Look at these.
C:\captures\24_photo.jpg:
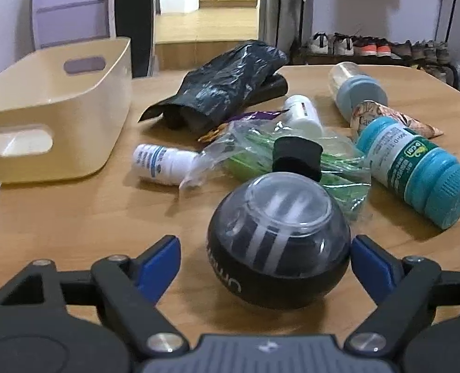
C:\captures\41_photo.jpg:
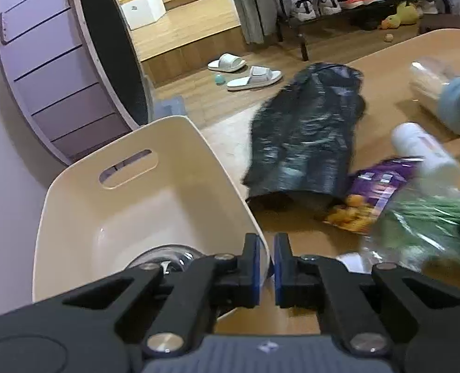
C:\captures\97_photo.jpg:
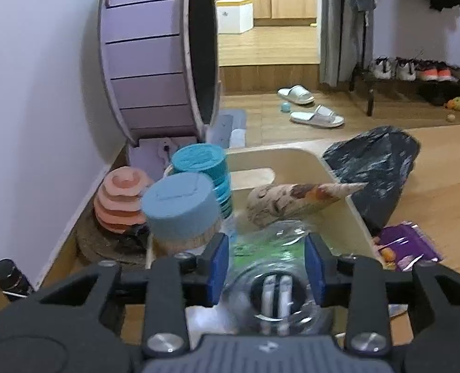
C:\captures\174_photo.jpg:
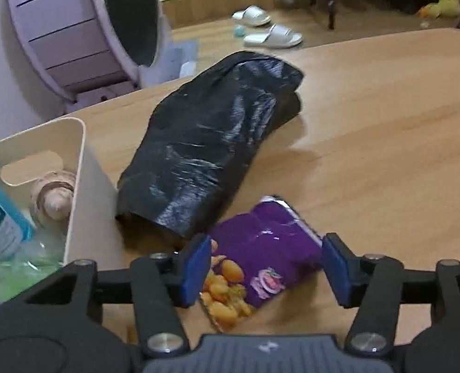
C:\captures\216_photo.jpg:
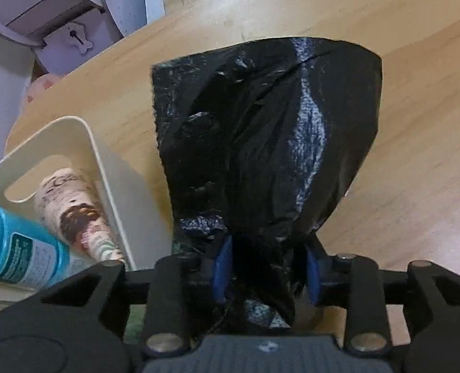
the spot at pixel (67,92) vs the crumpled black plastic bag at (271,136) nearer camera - the crumpled black plastic bag at (271,136)
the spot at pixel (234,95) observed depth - 137 millimeters
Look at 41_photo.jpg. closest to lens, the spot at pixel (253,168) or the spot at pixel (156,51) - the spot at pixel (253,168)
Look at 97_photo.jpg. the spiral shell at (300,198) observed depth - 262 millimeters
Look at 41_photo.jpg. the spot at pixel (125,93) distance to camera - 1464 millimeters
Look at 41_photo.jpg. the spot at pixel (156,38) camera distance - 2216 millimeters
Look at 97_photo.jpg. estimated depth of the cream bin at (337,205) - 249 millimeters
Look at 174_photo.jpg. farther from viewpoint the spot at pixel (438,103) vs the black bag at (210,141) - the spot at pixel (438,103)
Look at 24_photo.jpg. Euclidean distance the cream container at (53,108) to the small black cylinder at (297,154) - 169 millimeters
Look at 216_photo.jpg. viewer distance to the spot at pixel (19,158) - 178 millimeters
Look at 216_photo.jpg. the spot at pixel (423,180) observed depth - 172 millimeters
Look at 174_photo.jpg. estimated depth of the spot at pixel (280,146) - 247 millimeters
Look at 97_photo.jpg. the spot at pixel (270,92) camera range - 2037 millimeters
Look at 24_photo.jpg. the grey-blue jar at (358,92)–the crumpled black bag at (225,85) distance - 124 millimeters
